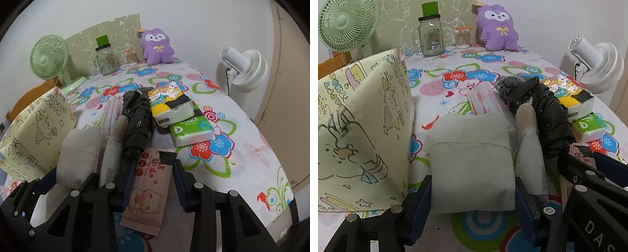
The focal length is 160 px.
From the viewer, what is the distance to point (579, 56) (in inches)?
21.18

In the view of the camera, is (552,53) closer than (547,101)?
No

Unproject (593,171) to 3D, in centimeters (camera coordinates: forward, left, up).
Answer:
(8.1, -8.1, -2.8)

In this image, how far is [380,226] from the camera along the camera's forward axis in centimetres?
5.5

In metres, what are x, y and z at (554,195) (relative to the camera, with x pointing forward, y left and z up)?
(0.119, -0.074, -0.061)

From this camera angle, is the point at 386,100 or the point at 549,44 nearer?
the point at 386,100

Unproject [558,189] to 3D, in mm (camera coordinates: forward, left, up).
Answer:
(124, -79, -57)

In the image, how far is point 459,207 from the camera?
9.7cm

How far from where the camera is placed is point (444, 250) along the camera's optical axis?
8.9 cm

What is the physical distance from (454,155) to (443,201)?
0.035m

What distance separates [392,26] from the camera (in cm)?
48.4

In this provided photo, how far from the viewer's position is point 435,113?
8.67 inches

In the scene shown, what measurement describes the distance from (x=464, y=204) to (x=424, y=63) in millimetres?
418

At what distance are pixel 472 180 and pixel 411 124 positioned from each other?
0.114 m

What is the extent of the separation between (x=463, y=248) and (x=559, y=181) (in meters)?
0.104

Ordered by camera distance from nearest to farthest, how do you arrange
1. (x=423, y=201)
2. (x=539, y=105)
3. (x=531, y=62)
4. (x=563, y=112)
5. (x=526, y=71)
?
(x=423, y=201) → (x=563, y=112) → (x=539, y=105) → (x=526, y=71) → (x=531, y=62)

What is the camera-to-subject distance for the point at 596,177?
0.071m

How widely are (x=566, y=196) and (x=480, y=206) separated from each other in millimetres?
72

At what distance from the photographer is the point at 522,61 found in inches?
15.72

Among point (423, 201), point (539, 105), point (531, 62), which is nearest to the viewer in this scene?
point (423, 201)

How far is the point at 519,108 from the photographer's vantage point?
162 mm

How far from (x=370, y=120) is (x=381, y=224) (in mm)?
55

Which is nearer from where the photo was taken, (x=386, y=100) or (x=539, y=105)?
(x=386, y=100)
